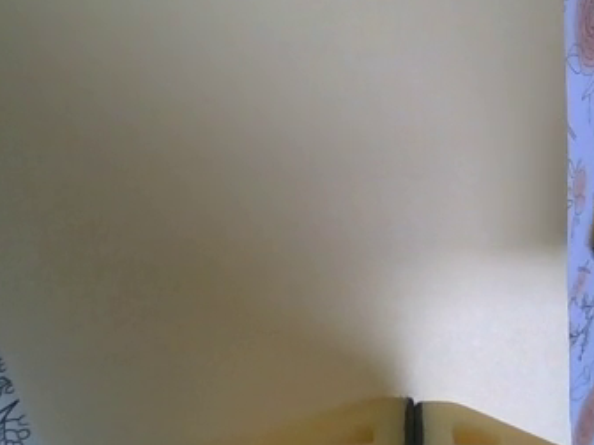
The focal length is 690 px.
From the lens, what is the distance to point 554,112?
14.5cm

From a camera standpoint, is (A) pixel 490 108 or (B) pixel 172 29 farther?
(A) pixel 490 108

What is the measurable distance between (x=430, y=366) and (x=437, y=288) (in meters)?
0.016

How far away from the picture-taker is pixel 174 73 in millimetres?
103

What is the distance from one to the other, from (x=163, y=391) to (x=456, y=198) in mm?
64

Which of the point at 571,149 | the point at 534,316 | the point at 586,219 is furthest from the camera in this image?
the point at 586,219

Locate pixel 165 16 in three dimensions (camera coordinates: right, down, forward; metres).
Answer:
(-0.018, -0.029, 0.100)

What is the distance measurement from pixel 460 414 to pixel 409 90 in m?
0.062

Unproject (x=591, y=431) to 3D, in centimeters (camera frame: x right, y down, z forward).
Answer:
(15.3, 11.0, 34.5)

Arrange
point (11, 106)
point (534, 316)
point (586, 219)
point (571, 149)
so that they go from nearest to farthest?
point (11, 106), point (534, 316), point (571, 149), point (586, 219)

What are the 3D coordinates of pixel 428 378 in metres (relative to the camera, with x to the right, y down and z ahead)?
(0.027, 0.032, 0.139)

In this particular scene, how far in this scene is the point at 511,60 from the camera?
0.135 m

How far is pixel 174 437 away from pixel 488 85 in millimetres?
87

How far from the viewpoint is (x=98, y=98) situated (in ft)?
0.326

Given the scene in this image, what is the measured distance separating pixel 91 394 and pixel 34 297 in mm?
19

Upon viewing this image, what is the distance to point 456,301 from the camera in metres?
0.140

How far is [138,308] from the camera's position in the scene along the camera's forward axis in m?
0.111

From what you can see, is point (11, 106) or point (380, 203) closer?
point (11, 106)

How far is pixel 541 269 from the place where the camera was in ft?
0.494

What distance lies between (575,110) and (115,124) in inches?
7.87

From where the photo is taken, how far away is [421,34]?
4.79 inches

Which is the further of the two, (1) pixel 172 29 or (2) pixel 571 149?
(2) pixel 571 149

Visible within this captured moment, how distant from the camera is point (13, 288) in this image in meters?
0.105
